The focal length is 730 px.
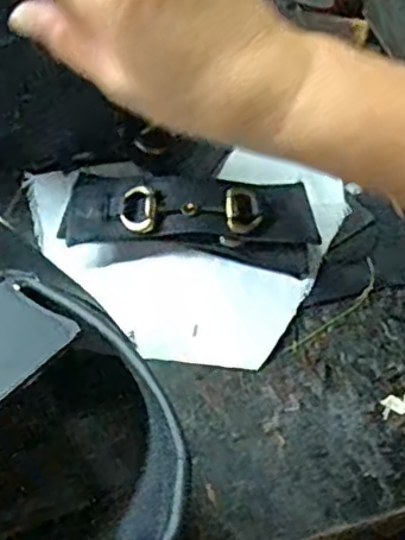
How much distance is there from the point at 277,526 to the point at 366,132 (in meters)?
0.18

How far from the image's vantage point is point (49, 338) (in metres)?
0.29

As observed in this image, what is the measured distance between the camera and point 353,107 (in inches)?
11.40

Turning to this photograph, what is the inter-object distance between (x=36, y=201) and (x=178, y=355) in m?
0.12

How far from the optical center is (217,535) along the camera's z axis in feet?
1.08

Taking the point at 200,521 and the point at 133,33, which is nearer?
the point at 133,33

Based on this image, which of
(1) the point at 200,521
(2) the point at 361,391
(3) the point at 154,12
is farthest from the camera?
(2) the point at 361,391

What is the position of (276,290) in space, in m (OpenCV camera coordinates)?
(0.039, 0.011, 0.390)

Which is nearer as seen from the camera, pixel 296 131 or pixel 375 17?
pixel 296 131

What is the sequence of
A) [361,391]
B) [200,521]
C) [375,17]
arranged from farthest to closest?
[375,17]
[361,391]
[200,521]

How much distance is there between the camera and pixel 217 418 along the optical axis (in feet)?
1.18

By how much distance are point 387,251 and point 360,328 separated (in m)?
0.05

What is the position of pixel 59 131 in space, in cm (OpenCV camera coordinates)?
(-8.1, -7.9, 42.1)

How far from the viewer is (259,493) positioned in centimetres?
34.1

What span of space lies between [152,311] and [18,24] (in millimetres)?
153

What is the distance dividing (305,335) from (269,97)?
142 mm

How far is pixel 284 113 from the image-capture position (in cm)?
29.1

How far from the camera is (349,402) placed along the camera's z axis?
1.202 ft

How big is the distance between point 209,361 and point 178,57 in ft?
0.51

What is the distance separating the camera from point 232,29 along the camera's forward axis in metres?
0.29

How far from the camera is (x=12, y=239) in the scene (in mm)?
384

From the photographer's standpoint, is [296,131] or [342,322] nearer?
[296,131]

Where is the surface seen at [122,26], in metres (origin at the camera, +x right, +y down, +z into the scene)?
(-0.029, -0.089, 0.276)
